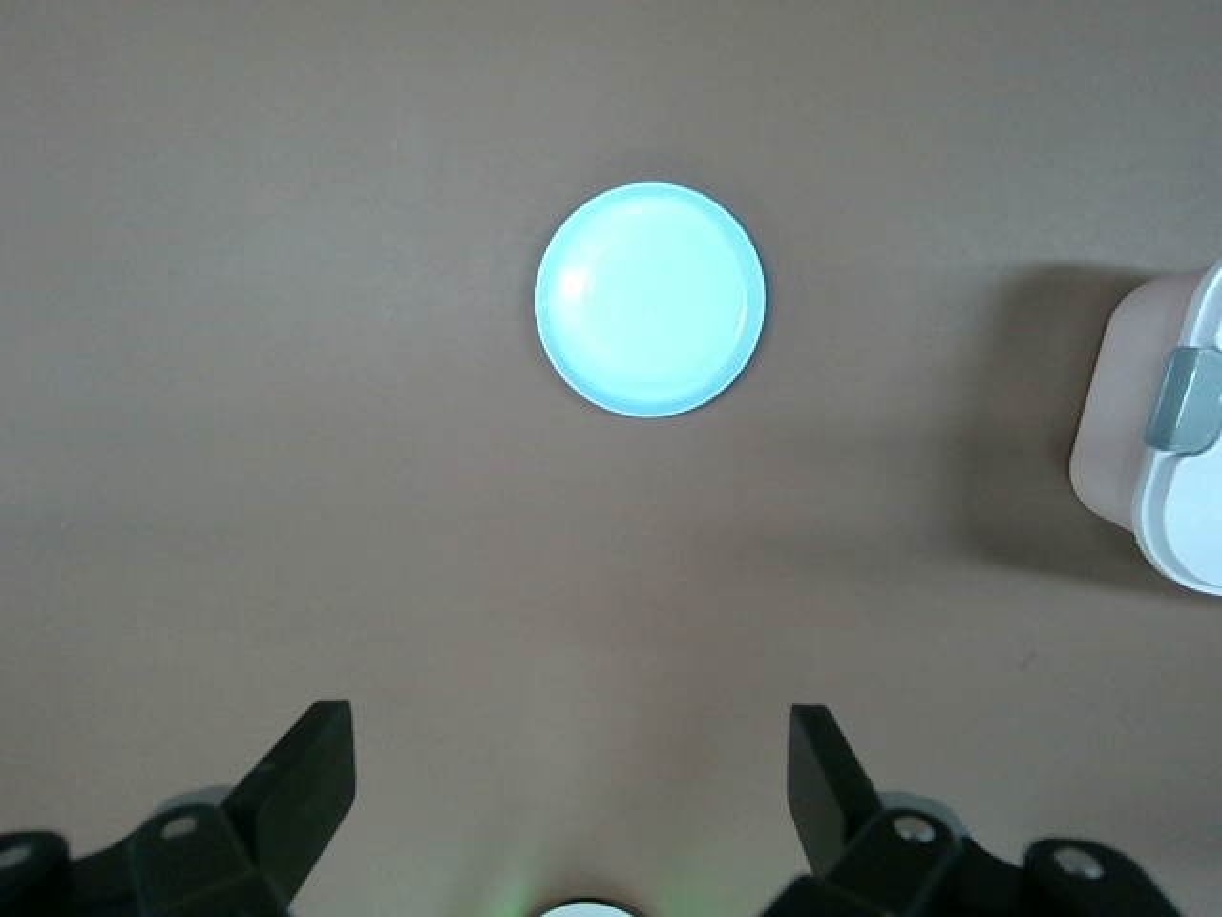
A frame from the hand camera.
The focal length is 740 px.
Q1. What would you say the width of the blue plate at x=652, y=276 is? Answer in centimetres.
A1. 18.5 centimetres

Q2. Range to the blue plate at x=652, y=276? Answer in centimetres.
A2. 60.0 centimetres

